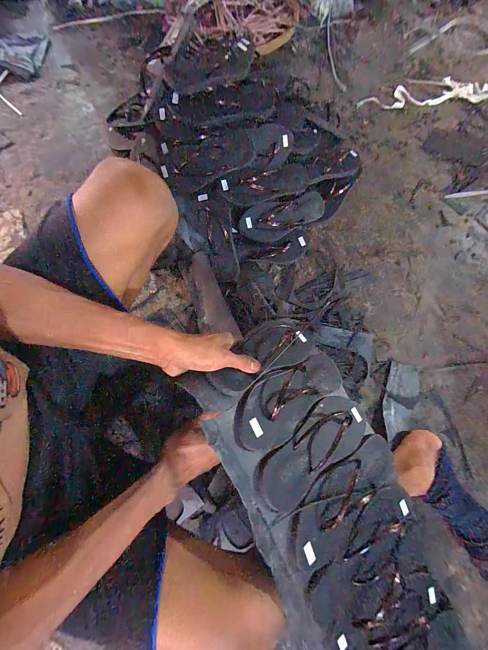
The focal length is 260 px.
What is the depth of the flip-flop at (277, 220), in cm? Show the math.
Endpoints: (239, 230), (325, 206)
True span ≈ 23.6 cm
Apparent span = √((325 − 239)² + (230 − 206)²) = 89 px
Depth = focal length × true span / apparent span = 260 × 23.6 / 89 = 68.9 cm
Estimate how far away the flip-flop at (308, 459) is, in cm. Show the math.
Endpoints: (263, 498), (356, 407)
True span ≈ 19.7 cm
Apparent span = √((356 − 263)² + (498 − 407)²) = 130 px
Depth = focal length × true span / apparent span = 260 × 19.7 / 130 = 39.4 cm
